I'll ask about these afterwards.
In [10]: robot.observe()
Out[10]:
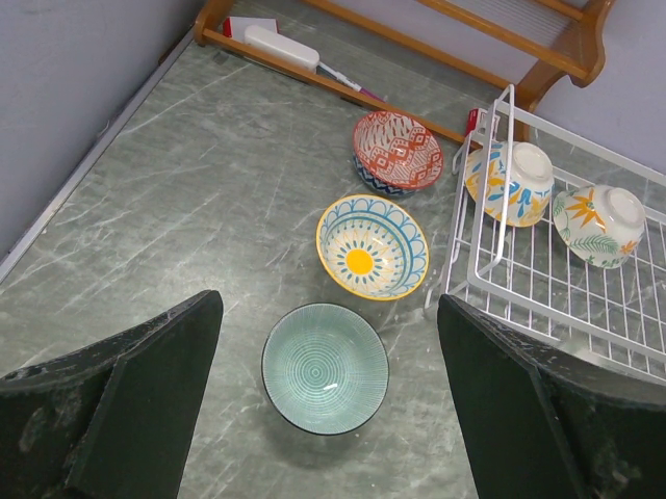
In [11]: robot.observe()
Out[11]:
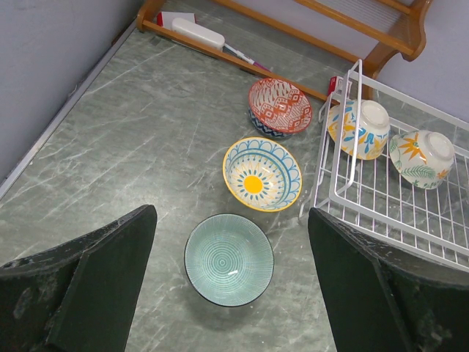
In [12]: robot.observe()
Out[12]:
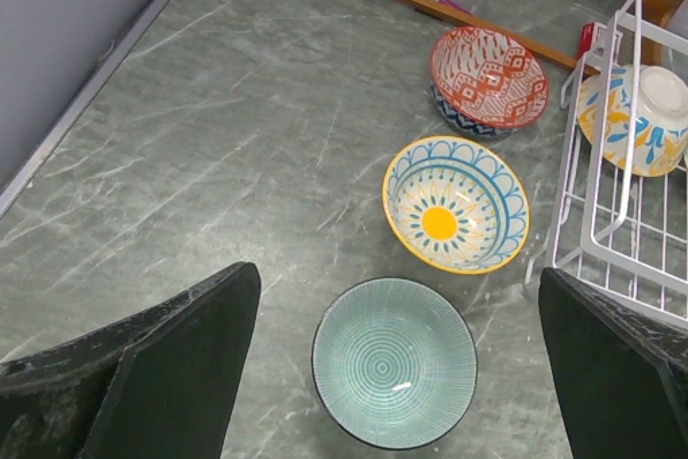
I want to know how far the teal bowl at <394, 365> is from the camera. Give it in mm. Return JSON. {"estimate_mm": 392}
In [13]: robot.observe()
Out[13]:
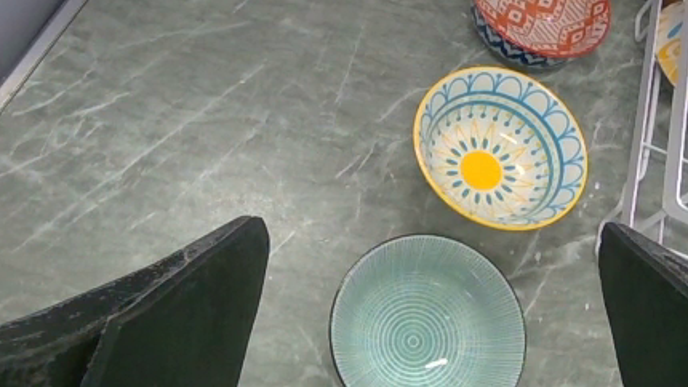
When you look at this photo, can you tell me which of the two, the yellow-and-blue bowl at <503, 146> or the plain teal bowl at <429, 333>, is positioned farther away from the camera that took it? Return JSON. {"estimate": "yellow-and-blue bowl"}
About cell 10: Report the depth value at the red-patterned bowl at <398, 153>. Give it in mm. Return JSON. {"estimate_mm": 540}
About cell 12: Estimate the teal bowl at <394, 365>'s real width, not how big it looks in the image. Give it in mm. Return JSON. {"estimate_mm": 112}
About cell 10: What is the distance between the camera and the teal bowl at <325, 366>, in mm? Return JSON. {"estimate_mm": 393}
